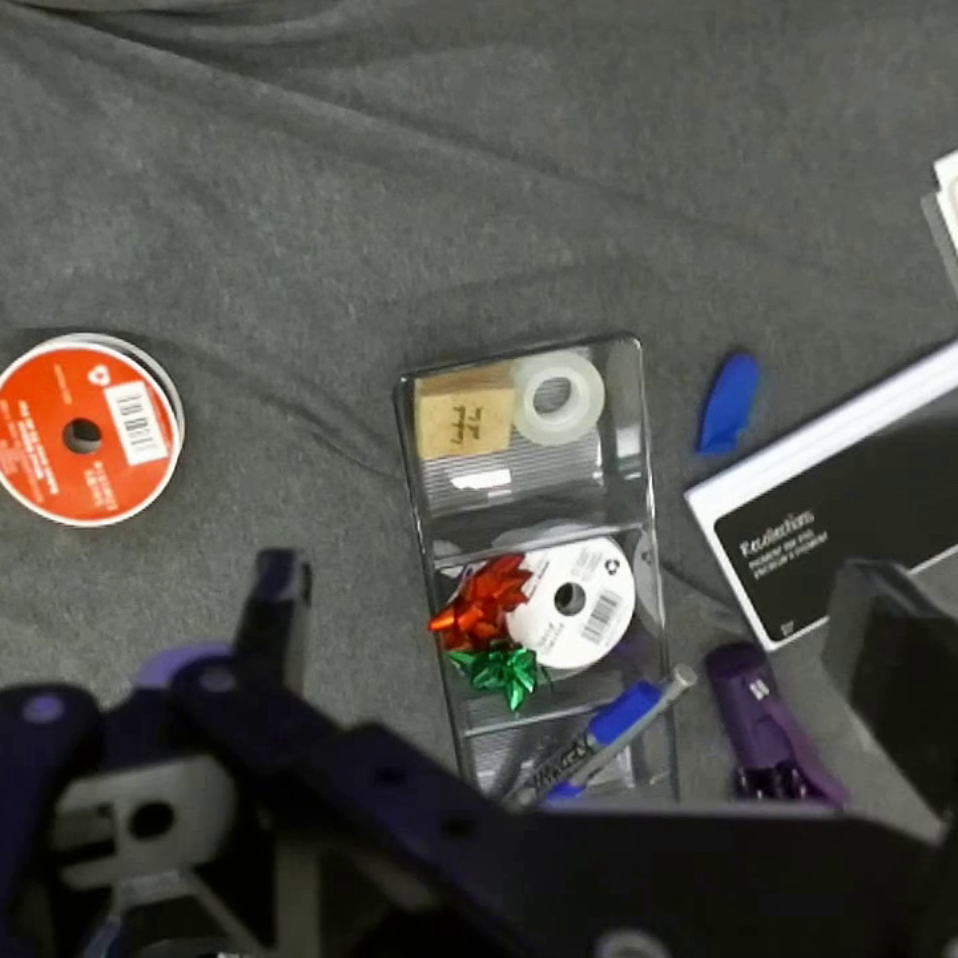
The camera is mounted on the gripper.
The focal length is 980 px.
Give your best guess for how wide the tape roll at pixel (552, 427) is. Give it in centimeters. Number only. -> 5.1
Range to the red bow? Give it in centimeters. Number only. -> 54.2
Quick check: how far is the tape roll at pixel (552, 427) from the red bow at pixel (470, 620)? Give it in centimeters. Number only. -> 11.8
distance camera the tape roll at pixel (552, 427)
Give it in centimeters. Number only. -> 54.9
